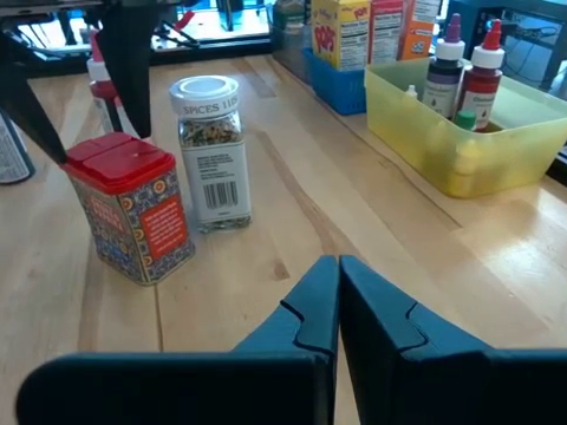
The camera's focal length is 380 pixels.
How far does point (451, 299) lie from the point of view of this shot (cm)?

Estimated at 24.1 cm.

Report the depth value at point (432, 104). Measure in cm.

That's 38.9 cm.

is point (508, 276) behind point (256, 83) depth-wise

No

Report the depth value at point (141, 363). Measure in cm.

I'd say 3.6 cm.

